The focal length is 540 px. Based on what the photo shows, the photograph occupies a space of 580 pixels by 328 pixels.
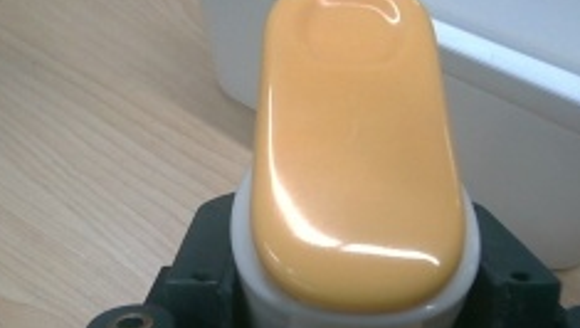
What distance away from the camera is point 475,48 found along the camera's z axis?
366 millimetres

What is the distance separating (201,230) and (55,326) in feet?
0.59

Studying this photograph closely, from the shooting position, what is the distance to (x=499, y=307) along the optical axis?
0.07 m

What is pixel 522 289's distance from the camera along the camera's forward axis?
72 millimetres

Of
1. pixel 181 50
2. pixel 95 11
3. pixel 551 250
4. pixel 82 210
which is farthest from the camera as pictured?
pixel 95 11

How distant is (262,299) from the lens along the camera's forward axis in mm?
71

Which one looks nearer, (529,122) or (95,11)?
(529,122)

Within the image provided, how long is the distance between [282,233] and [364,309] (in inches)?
0.55

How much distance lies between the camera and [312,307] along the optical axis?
0.07 meters

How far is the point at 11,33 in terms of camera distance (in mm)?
395

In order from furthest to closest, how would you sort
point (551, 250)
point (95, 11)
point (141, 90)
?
point (95, 11)
point (141, 90)
point (551, 250)

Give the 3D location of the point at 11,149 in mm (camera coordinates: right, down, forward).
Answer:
(-162, -8, 312)

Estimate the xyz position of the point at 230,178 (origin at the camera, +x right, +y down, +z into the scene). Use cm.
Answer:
(-3.2, 0.8, 29.1)

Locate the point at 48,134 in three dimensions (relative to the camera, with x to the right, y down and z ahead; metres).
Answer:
(-0.144, -0.017, 0.319)

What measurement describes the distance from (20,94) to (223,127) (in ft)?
0.45

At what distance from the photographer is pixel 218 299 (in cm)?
7.2

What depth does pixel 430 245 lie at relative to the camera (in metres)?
0.07

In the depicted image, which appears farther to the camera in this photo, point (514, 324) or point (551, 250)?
point (551, 250)

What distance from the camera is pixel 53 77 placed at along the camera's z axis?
14.06 inches

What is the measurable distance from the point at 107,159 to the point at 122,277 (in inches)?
3.23

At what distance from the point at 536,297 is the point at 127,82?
321 millimetres

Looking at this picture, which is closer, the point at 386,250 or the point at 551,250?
the point at 386,250
